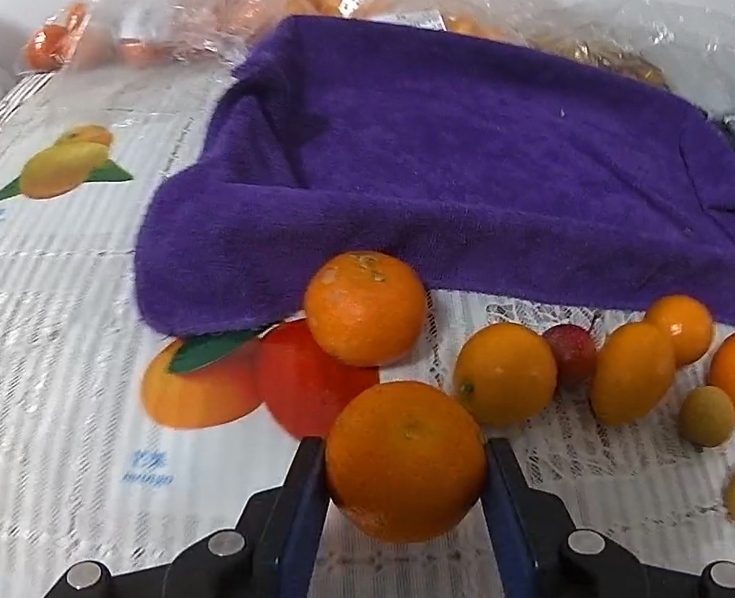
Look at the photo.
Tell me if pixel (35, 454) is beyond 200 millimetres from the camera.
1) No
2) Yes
1

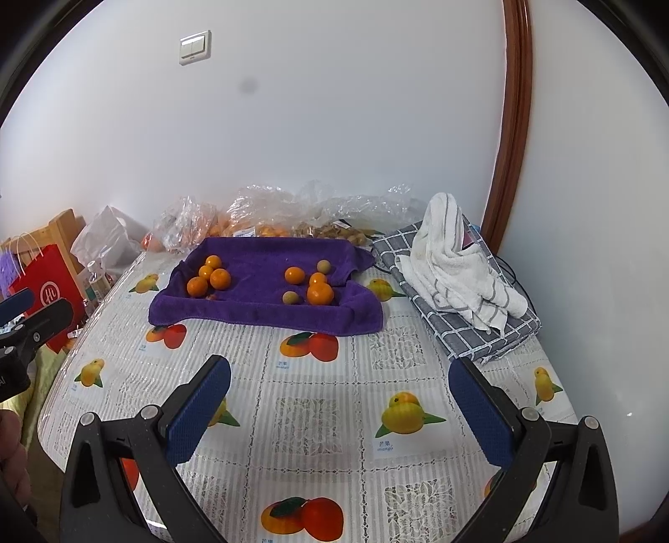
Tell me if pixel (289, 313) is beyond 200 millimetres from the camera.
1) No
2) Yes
2

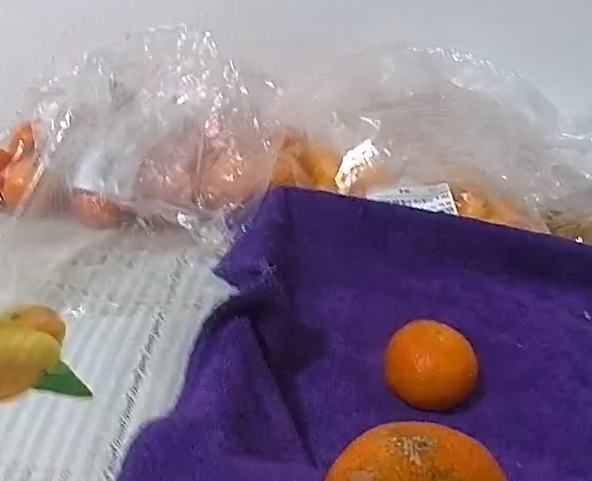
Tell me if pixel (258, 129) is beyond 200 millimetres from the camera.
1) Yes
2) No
1

